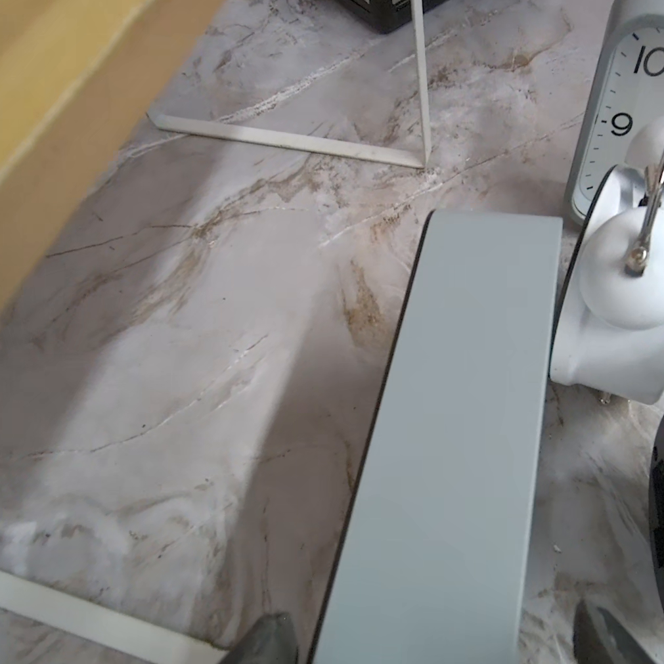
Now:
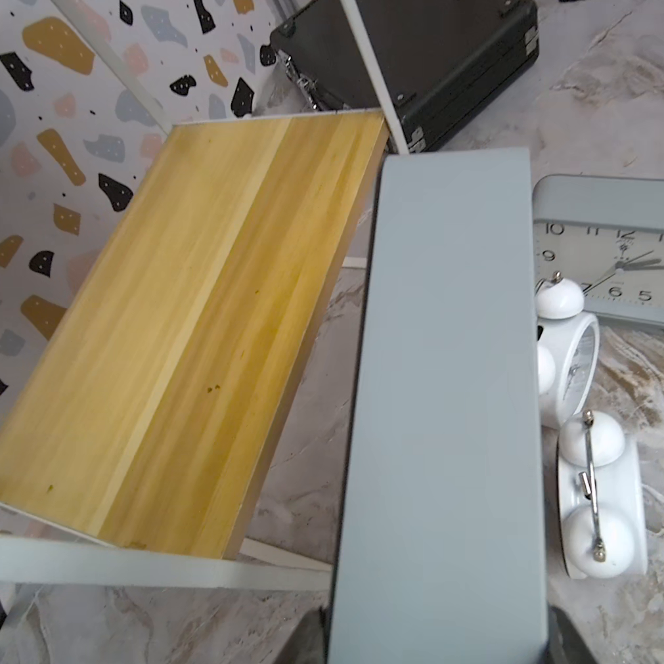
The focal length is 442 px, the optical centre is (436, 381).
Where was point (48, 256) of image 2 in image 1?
out of view
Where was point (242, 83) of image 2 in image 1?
out of view
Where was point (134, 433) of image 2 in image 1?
out of view
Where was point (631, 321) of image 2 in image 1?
out of view
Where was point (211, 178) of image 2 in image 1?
out of view
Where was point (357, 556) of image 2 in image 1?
moved
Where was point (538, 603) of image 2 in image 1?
moved
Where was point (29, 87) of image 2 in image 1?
out of view
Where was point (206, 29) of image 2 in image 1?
out of view
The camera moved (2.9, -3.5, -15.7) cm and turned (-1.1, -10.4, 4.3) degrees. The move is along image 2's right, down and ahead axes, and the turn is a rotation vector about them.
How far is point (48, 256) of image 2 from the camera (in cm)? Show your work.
In image 1: out of view, so can't triangulate
Estimated depth ≈ 44.1 cm
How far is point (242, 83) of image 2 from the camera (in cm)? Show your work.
In image 1: out of view, so can't triangulate
Estimated depth ≈ 65.0 cm
